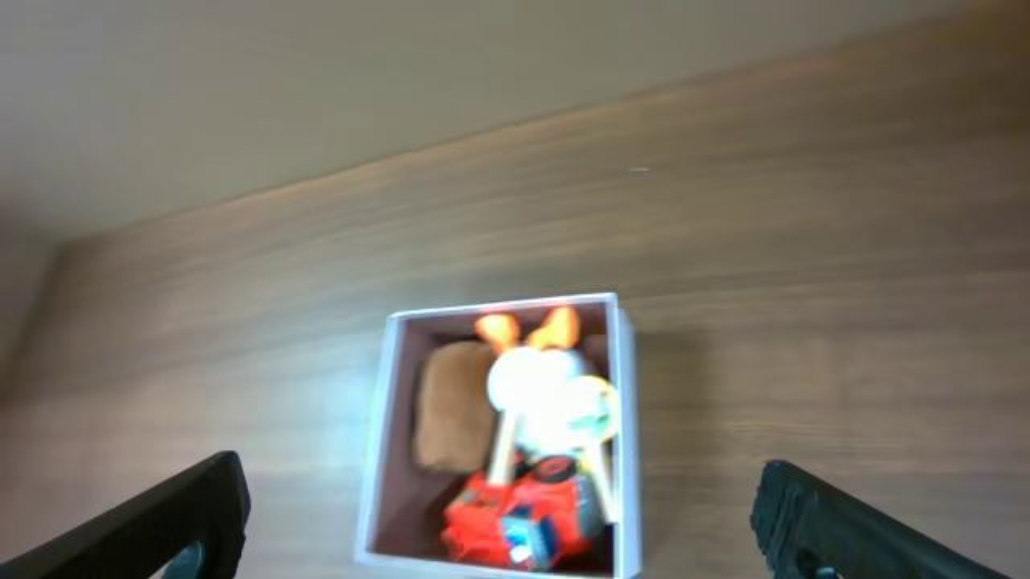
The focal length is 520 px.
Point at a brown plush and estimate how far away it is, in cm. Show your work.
Position in the image: (456, 415)
Edge pixels: (453, 471), (459, 343)
Size in the image = sqrt((459 - 453)^2 + (471 - 343)^2) = 128 px
Real size ≈ 10.0 cm
Distance = focal length * real size / size in the image = 520 * 10.0 / 128 = 40.6 cm
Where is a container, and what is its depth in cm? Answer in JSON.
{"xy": [409, 492], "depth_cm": 42.9}
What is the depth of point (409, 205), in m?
0.62
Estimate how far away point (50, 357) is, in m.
0.76
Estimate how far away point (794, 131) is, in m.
0.48
